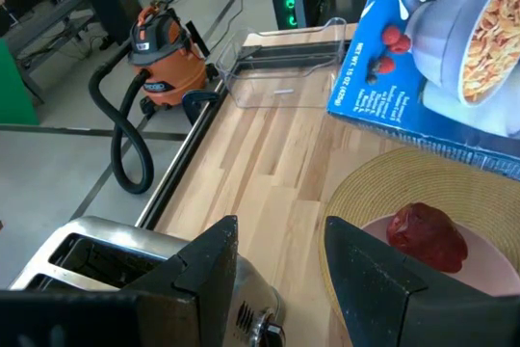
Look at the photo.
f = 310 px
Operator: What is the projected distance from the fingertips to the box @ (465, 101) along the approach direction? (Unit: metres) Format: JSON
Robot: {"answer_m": 0.194}
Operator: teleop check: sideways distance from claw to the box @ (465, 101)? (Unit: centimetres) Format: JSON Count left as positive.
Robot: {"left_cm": -18.0}
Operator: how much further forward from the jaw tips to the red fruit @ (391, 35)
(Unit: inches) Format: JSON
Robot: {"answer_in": 10.2}
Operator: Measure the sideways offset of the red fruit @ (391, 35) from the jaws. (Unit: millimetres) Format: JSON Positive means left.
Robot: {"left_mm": -129}
